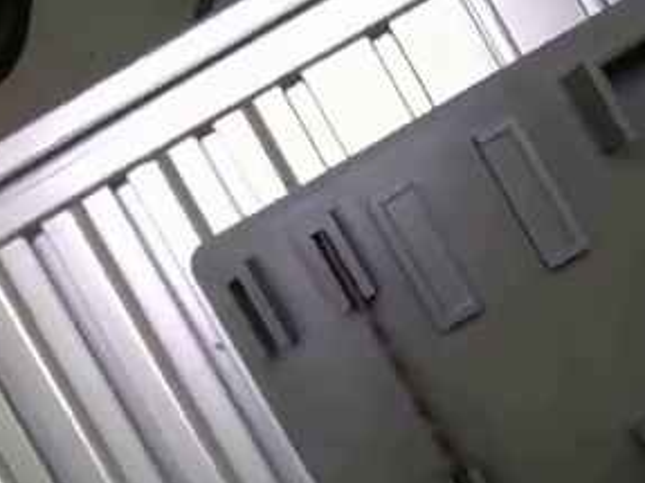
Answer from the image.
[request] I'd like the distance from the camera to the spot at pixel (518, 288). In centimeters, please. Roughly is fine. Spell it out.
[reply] thirty-four centimetres
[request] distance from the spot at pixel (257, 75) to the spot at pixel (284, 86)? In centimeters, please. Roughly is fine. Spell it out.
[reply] one centimetre
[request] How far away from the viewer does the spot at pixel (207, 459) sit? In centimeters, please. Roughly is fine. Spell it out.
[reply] thirty-six centimetres
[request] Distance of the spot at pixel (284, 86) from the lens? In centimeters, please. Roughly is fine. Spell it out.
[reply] thirty-five centimetres
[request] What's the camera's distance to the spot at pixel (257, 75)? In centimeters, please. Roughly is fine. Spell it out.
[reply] thirty-five centimetres
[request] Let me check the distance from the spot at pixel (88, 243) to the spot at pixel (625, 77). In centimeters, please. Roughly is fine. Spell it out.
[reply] twenty-two centimetres
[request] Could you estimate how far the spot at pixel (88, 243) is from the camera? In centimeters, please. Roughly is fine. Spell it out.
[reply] thirty-six centimetres
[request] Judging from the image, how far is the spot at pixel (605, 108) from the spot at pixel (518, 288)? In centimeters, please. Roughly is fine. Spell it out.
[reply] eight centimetres
